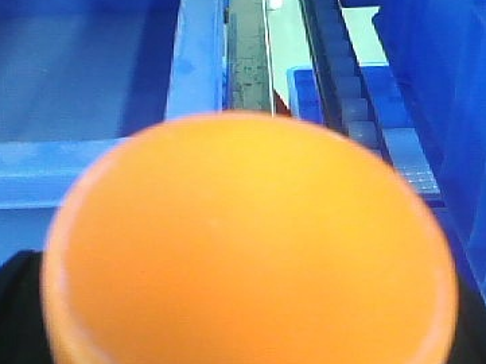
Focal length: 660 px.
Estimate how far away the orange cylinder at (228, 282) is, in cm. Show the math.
Real size ≈ 4.6 cm
Endpoints: (41, 282), (455, 282)
Size in pixels = 455 - 41 = 414 px
Distance from the camera = focal length × real size / size in pixels = 660 × 4.6 / 414 = 7.3 cm
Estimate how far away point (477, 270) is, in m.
0.371
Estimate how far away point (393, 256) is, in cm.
7.5
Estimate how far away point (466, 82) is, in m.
0.380
